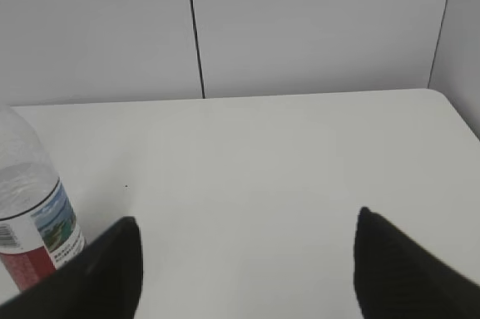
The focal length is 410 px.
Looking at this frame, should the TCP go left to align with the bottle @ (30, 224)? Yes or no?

yes

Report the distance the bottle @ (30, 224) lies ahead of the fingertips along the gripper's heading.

about 15.7 centimetres

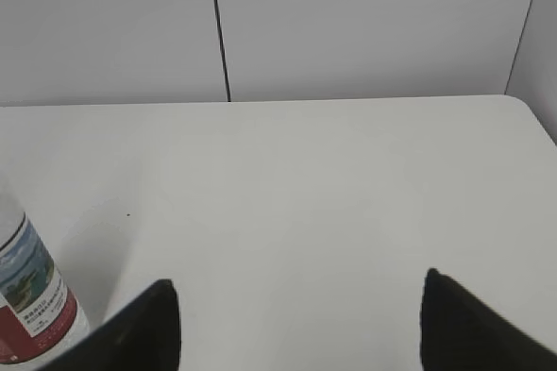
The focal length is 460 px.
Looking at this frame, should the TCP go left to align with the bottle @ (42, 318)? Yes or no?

yes

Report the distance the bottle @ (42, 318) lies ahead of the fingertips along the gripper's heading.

about 14.2 centimetres

